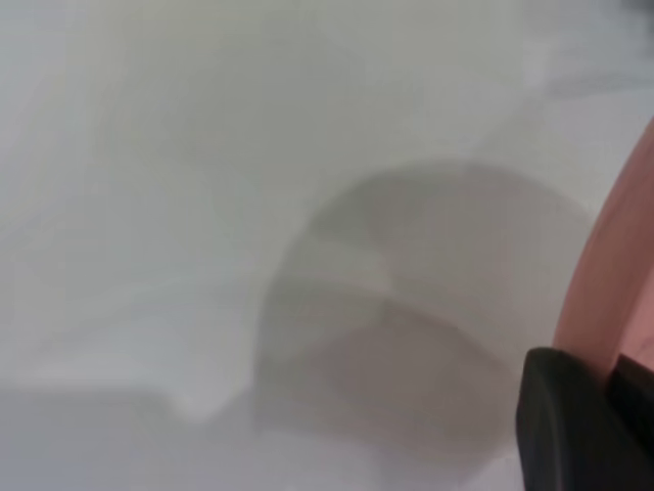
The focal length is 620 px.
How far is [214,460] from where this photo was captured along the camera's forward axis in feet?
0.711

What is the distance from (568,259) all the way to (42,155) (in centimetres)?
23.5

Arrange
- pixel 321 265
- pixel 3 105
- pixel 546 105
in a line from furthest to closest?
1. pixel 546 105
2. pixel 321 265
3. pixel 3 105

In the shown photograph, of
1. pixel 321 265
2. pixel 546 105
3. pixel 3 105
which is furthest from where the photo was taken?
pixel 546 105

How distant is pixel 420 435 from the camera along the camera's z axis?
0.252m

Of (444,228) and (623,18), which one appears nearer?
(444,228)

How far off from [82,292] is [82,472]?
0.189 feet

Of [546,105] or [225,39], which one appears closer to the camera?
[225,39]

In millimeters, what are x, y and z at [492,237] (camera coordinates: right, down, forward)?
(73, -7, 290)

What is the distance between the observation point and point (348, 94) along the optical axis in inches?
10.80

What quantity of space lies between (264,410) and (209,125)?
11.1 cm

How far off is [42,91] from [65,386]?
0.336ft

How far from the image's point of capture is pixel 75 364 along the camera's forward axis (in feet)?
0.676

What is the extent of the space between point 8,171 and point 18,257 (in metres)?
0.030

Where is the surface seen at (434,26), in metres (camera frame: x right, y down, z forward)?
(0.049, -0.109, 0.304)

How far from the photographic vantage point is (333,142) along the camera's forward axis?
0.265m

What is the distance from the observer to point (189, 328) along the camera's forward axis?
22.3cm

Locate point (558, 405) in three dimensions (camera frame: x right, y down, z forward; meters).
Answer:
(0.037, 0.025, 0.103)

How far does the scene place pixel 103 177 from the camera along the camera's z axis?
223mm

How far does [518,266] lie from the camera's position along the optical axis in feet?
0.960

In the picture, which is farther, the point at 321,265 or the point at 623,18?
the point at 623,18

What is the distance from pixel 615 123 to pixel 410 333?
0.179m

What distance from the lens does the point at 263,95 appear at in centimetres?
25.7
